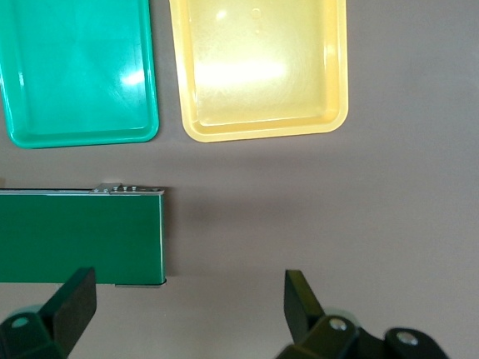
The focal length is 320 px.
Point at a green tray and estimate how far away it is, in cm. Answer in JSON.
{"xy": [71, 29], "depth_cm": 52.4}
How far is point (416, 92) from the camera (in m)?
0.528
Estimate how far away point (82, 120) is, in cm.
54.8
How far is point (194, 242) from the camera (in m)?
0.579
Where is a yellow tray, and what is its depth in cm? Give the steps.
Position in the image: (259, 23)
Opposite edges: (176, 51), (346, 47)
Size in pixels = √((346 − 176)² + (51 − 47)²) = 170 px
Actual size ≈ 26.3 cm
Distance from the camera = focal length × actual size / size in pixels = 320 × 26.3 / 170 = 49.5 cm
